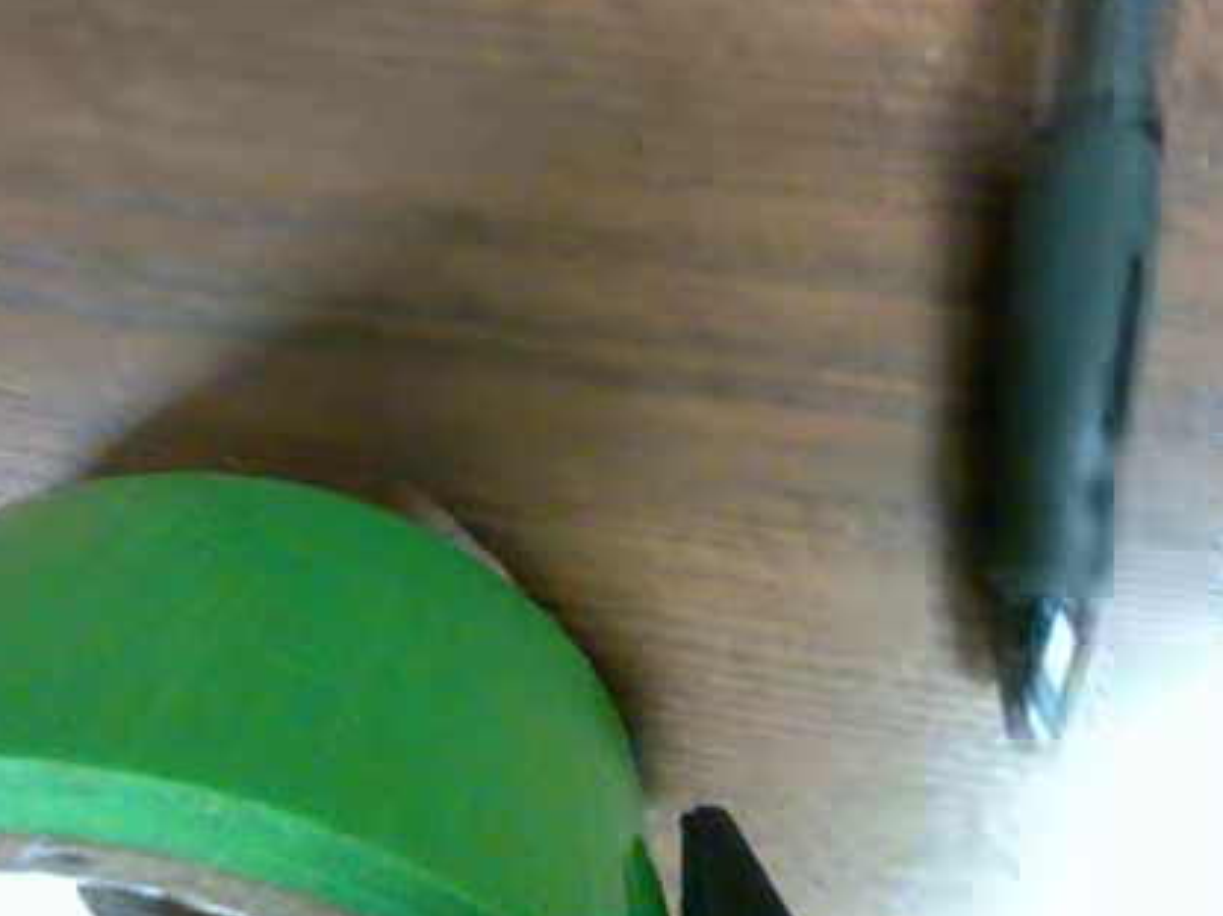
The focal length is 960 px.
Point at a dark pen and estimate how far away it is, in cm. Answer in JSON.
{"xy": [1091, 201], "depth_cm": 8.6}
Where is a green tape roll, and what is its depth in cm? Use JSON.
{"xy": [193, 690], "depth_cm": 6.4}
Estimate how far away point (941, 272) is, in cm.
9.3
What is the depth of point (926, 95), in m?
0.088
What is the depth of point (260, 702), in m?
0.066
